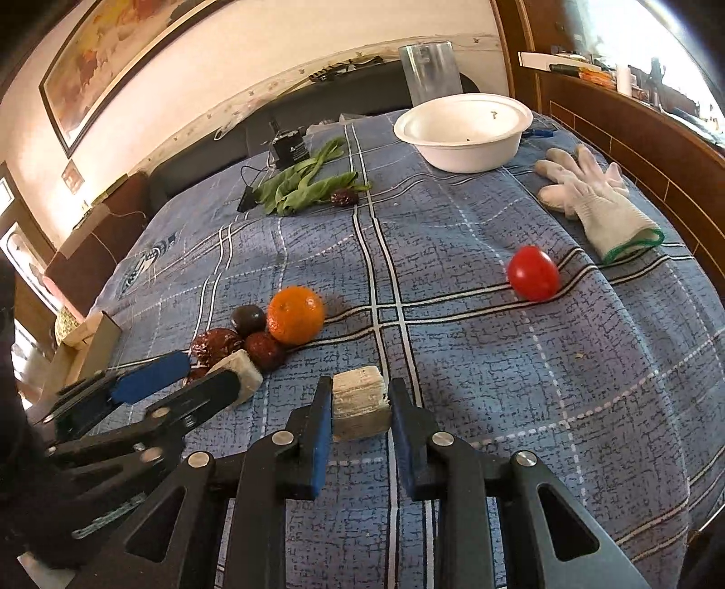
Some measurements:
Tell me the distance from the camera to the blue plaid cloth at (x=476, y=362). Use centimetres. Answer in a sentence.
The range from the camera to the blue plaid cloth at (x=476, y=362) is 12.7 centimeters.
Estimate how far from the lens the pale cube at (x=360, y=403) is. Use centimetres. Use a full sentence.
The camera's distance to the pale cube at (x=360, y=403) comes out to 10.5 centimeters.
For this image, determine the depth of the spot at pixel (x=468, y=110). Use centimetres. Answer in a sentence.
From where the picture was taken, the spot at pixel (x=468, y=110) is about 24.8 centimeters away.
What's the distance from my viewpoint to the spot at pixel (x=147, y=351)? Use centimetres. Answer in a sentence.
The spot at pixel (x=147, y=351) appears at a camera distance of 21.6 centimeters.
For the spot at pixel (x=209, y=144) and the spot at pixel (x=212, y=364), which is farther from the camera? Answer in a sentence.
Of the spot at pixel (x=209, y=144) and the spot at pixel (x=212, y=364), the more distant from the viewpoint is the spot at pixel (x=209, y=144).
i need the depth for the spot at pixel (x=247, y=252)
Use centimetres. Answer in a sentence.
The photo places the spot at pixel (x=247, y=252) at a depth of 25.1 centimeters.
